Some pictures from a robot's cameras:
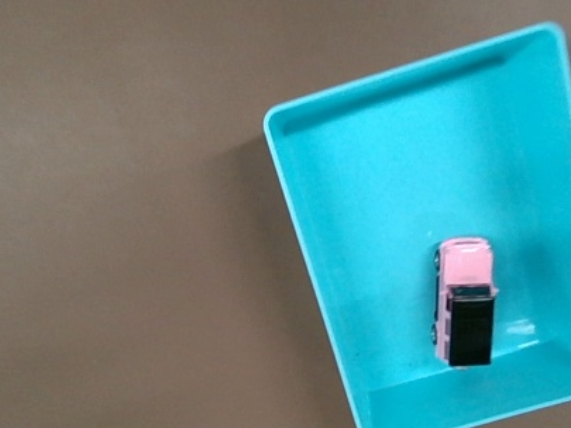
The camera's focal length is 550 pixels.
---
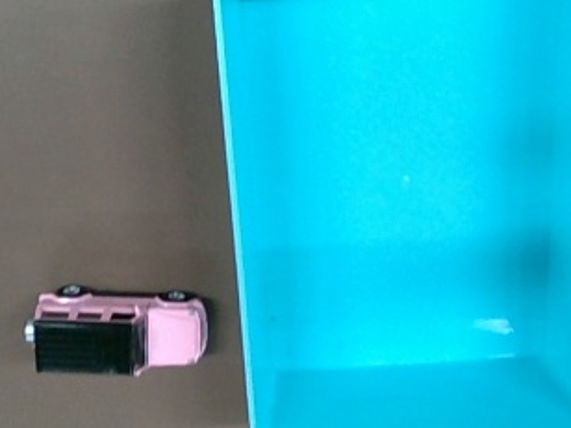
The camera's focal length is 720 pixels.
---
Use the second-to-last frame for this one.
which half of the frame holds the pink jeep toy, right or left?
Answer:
right
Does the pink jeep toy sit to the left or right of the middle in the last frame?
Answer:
left
